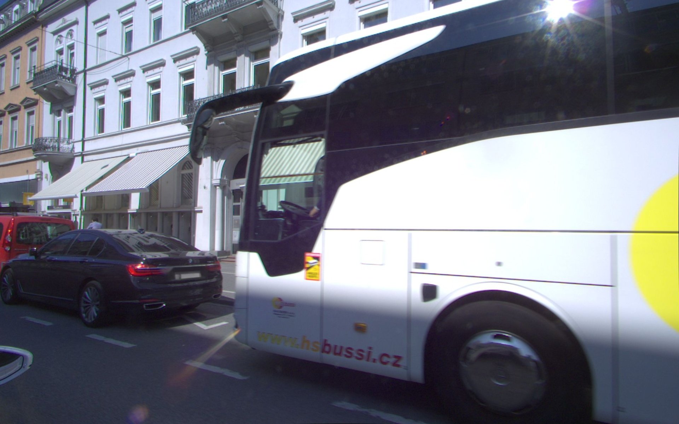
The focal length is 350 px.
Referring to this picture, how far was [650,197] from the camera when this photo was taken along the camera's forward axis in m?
2.17

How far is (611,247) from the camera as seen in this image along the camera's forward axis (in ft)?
7.40

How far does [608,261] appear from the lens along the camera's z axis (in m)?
2.26

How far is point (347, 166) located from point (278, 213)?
97 cm

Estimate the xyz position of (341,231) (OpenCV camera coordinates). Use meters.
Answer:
(0.01, 0.12, 3.17)

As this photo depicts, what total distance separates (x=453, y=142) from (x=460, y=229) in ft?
2.13

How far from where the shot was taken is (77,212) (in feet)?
66.4

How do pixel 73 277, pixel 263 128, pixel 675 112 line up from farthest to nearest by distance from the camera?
pixel 73 277 > pixel 263 128 > pixel 675 112

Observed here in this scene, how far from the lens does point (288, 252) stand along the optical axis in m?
3.34

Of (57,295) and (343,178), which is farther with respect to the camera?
(57,295)

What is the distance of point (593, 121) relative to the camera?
229 cm

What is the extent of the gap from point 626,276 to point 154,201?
1944cm

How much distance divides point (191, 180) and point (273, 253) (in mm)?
15253

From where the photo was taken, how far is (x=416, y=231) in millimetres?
2860

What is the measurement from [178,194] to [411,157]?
1585cm

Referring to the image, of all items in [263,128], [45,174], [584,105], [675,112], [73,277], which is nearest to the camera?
[675,112]

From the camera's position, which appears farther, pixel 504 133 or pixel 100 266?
pixel 100 266

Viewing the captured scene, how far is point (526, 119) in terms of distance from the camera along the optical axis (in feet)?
8.05

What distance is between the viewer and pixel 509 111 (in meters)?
2.48

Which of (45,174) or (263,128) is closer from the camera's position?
(263,128)

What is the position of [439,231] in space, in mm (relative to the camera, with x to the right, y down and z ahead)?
(791, 99, 2769)

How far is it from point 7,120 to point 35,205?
834 centimetres

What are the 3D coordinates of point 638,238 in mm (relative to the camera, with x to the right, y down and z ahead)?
(1893, 121, 2204)
